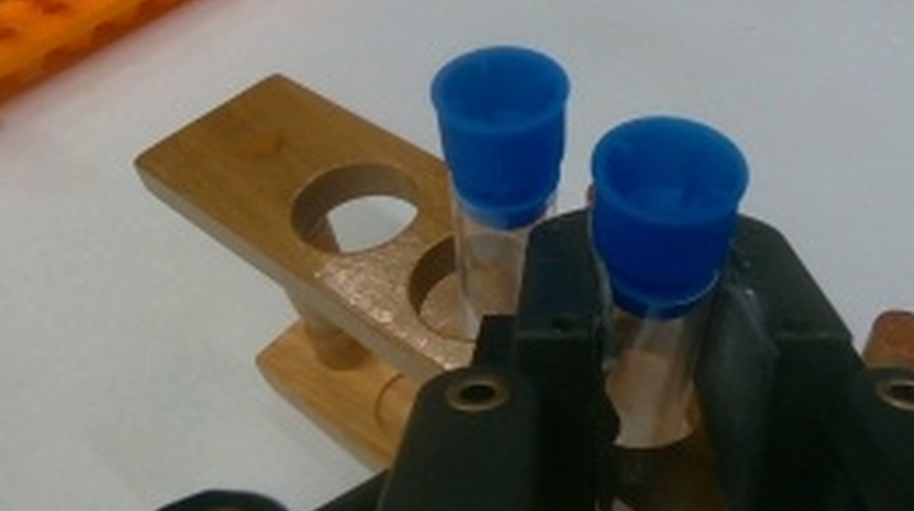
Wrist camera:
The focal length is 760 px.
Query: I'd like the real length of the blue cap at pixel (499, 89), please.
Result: 1.9 cm
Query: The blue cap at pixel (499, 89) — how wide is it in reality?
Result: 1.2 cm
